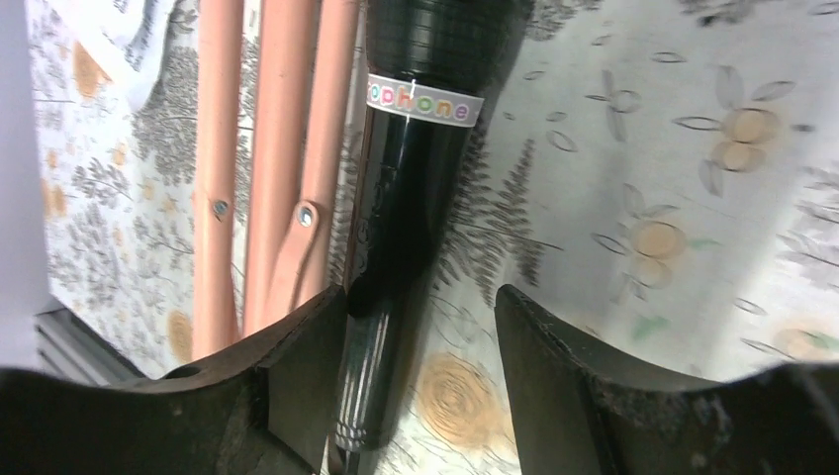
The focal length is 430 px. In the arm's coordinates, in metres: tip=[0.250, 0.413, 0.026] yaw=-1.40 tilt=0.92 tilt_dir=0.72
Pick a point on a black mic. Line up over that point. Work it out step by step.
Black mic: at (438, 40)
Going straight down, the gripper lands at: (421, 294)
Gap right in the picture ≈ 0.019 m
Gap up in the picture ≈ 0.078 m
Picture right, in the arm's axes = (cos(yaw), sin(yaw)) = (cos(-1.40), sin(-1.40)) = (0.170, -0.985)
Picture up, in the arm's axes = (-sin(yaw), cos(yaw)) = (0.985, 0.170)
Move = gap right · picture right + gap up · picture up = 0.019 · (0.170, -0.985) + 0.078 · (0.985, 0.170) = (0.080, -0.005) m
New position = tip + move = (0.250, 0.413) + (0.080, -0.005) = (0.330, 0.408) m
Distance to move = √(0.080² + (-0.005)²) = 0.080 m
Lined up to begin with (within 0.02 m)? 0.080 ≥ 0.02, so no
